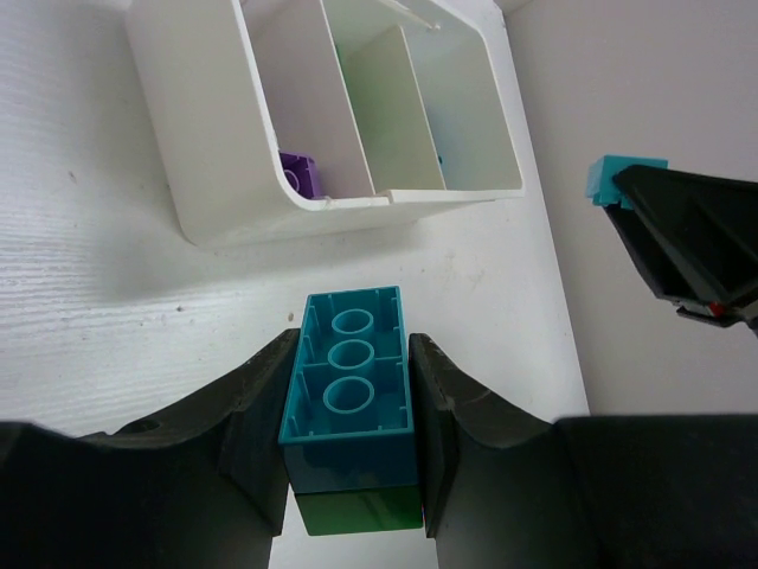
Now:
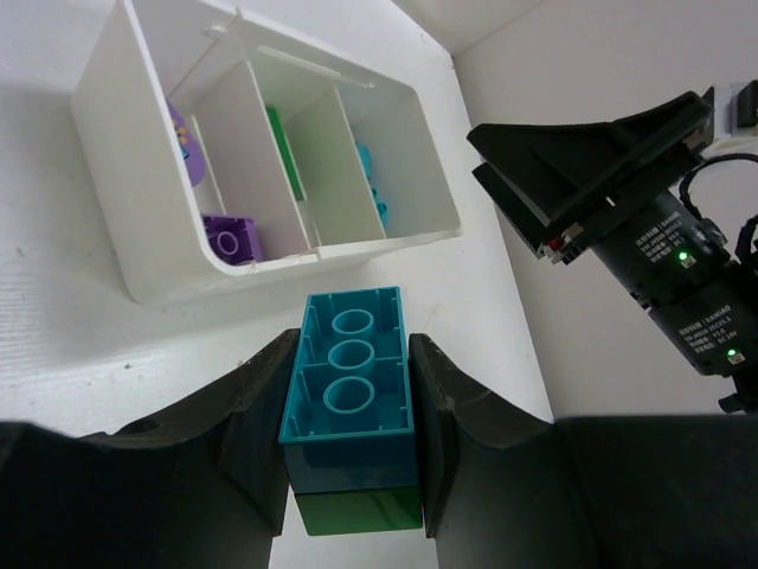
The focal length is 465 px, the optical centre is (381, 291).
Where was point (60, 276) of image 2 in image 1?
[113, 207]
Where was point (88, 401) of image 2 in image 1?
[139, 342]
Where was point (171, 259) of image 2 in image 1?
[236, 190]
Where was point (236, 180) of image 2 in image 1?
[294, 118]
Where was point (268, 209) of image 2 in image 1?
[329, 150]
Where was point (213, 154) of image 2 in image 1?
[270, 90]
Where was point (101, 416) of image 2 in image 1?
[152, 359]
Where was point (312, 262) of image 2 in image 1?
[384, 205]
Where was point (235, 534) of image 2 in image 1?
on the gripper
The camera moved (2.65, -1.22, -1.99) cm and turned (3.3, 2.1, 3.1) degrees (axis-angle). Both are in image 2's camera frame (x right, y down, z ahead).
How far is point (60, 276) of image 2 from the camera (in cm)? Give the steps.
Match in image 1: (113, 207)
Lens distortion: small
Without the rotation = (113, 207) rotated by (-3.3, -2.1, -3.1) degrees = (89, 248)
Parallax in x = 89 − 60 = 29 px
Pixels from centre = 89 − 381 = -292 px
Depth = (focal length × move right − pixels from centre × move ahead) ÷ parallax = (465 × 2.65 − (-292) × (-1.99)) ÷ 29 = (1232.25 − 581.08) ÷ 29 = 651.17 ÷ 29 = 22.5 cm
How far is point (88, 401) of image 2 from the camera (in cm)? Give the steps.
Match in image 1: (139, 342)
Lens distortion: small
Without the rotation = (139, 342) rotated by (-3.3, -2.1, -3.1) degrees = (119, 385)
Parallax in x = 119 − 88 = 31 px
Pixels from centre = 119 − 381 = -262 px
Depth = (focal length × move right − pixels from centre × move ahead) ÷ parallax = (465 × 2.65 − (-262) × (-1.99)) ÷ 31 = (1232.25 − 521.38) ÷ 31 = 710.87 ÷ 31 = 22.9 cm
